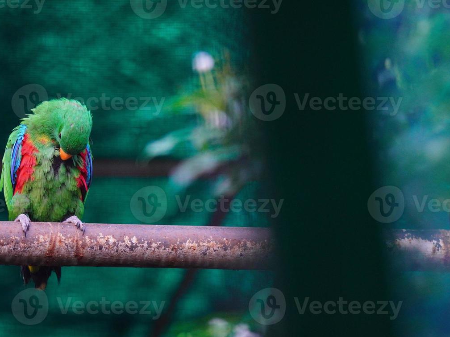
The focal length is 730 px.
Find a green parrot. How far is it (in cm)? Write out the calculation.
Pixel: (48, 171)
Edge pixels: (36, 286), (59, 98)
Apparent size = sqrt((59 - 36)^2 + (286 - 98)^2) = 189 px
True size: about 29.5 cm
Depth = focal length * true size / apparent size = 730 * 29.5 / 189 = 113.9 cm
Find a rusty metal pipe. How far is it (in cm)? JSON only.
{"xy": [54, 243], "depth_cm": 87.9}
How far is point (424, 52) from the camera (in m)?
0.809
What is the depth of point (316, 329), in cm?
52.7
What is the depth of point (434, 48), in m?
0.816
